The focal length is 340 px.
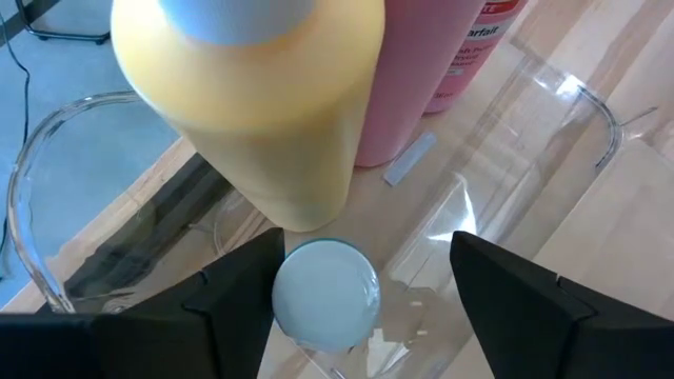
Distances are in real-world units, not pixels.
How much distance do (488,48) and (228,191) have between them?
14.5 centimetres

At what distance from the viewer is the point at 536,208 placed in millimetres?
191

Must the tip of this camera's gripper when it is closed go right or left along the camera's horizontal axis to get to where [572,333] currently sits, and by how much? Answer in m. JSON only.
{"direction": "right", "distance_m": 0.030}

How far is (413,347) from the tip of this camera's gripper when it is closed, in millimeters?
92

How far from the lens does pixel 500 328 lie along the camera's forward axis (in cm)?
8.0

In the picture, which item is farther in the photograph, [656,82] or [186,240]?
[656,82]

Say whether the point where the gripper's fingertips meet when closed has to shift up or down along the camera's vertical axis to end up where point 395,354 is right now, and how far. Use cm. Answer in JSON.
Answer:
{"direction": "down", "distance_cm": 6.3}

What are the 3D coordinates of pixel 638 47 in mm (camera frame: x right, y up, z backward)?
(192, 93, -216)

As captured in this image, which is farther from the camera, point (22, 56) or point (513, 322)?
point (22, 56)

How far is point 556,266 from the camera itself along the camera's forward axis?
0.18 m

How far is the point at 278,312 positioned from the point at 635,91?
25.3 centimetres

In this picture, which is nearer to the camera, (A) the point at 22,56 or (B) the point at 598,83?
(B) the point at 598,83

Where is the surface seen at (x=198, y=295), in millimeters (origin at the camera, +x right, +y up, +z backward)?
(-27, -20, -65)

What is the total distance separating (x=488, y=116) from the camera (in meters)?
0.20

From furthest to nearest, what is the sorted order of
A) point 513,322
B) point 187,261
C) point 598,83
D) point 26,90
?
point 26,90
point 598,83
point 187,261
point 513,322

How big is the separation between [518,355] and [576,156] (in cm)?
17.0

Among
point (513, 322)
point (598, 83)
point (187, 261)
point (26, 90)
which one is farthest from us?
point (26, 90)

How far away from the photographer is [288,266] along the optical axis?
84mm

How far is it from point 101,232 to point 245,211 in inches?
2.82

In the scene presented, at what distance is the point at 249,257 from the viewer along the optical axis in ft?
0.27

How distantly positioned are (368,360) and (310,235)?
0.07 m

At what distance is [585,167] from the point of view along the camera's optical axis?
19.7 centimetres

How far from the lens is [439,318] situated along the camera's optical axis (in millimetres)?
177

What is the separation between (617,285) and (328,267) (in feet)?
0.61

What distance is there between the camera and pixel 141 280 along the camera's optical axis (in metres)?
0.18

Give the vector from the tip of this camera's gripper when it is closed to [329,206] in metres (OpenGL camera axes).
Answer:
(-0.014, 0.013, -0.028)

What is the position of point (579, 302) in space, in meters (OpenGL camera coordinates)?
(0.044, -0.020, -0.062)
